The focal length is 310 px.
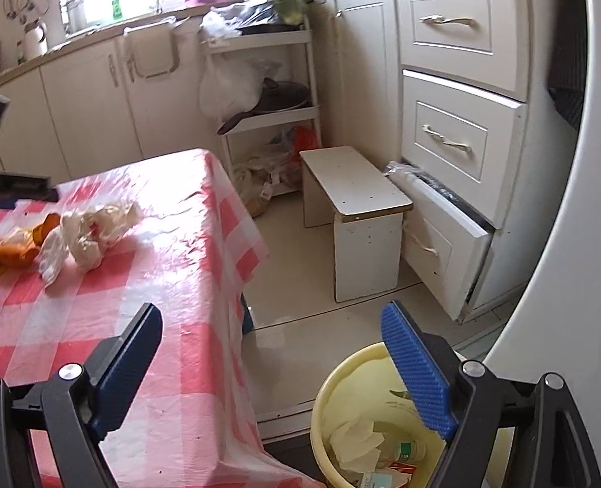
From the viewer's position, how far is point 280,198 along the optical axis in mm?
1167

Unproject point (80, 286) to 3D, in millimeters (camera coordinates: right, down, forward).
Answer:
(-197, 42, 233)

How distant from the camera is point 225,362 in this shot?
205 millimetres

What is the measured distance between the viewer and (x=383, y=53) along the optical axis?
0.615 metres

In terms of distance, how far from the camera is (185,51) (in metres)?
0.929

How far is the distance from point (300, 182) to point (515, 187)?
0.803m

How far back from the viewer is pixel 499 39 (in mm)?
310

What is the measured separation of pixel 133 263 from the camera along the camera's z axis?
0.844ft

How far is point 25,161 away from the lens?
0.945 m

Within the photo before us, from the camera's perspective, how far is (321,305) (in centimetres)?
75.0

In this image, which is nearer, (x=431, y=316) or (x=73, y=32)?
(x=431, y=316)

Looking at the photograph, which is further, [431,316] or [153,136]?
[153,136]

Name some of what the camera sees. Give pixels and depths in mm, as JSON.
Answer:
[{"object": "round yellow plastic basin", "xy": [333, 398], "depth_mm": 343}]

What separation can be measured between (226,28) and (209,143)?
505 mm

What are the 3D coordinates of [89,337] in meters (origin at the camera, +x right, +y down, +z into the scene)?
(-0.153, 0.073, 0.186)

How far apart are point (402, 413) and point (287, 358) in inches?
10.98

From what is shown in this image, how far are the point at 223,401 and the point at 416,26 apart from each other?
0.650 meters

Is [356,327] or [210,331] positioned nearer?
[210,331]
